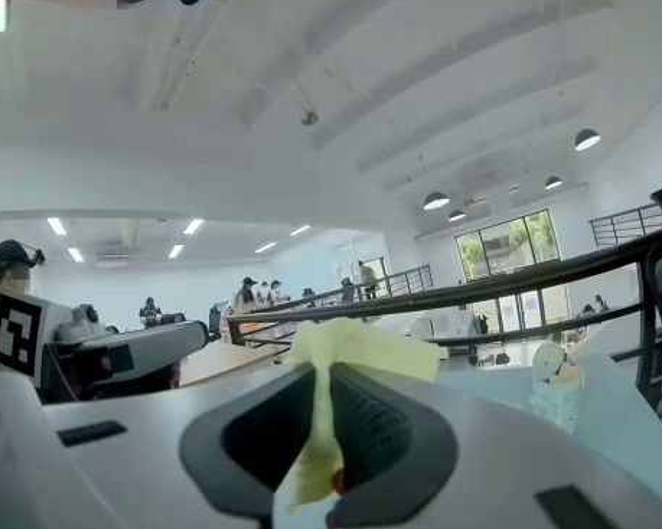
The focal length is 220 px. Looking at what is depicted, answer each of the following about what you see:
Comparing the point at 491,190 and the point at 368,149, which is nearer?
the point at 368,149

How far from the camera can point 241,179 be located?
2560 millimetres

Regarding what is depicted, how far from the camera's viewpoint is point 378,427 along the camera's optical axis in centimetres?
7.0

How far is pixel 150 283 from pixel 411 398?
6354mm

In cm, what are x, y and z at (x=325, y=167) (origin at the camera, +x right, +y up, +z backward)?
(-10.6, 189.0, -395.5)

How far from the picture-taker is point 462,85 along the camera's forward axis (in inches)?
100.38

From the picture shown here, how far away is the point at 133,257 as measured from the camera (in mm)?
4217

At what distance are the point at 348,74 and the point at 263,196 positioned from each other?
2089mm

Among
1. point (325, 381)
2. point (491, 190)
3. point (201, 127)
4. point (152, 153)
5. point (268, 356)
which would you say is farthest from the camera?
point (491, 190)

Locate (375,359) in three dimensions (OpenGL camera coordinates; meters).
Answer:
(0.025, -0.053, -0.114)

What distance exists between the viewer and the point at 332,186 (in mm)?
4013

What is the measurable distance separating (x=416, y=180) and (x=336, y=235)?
8.292ft

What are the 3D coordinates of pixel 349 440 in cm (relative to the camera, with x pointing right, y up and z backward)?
(0.9, -8.4, -8.7)

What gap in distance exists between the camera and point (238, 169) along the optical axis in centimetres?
255.0

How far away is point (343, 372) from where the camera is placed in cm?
9.5

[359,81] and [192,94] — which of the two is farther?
[359,81]

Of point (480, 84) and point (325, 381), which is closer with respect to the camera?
point (325, 381)

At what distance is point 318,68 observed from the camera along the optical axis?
2117 mm

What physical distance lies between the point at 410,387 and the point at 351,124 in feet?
12.928

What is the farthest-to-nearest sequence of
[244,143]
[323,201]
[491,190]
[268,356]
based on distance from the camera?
[491,190] > [323,201] > [244,143] > [268,356]

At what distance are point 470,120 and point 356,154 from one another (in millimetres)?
2412

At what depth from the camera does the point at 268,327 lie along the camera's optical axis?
2.502 meters

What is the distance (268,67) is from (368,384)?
3.064 meters
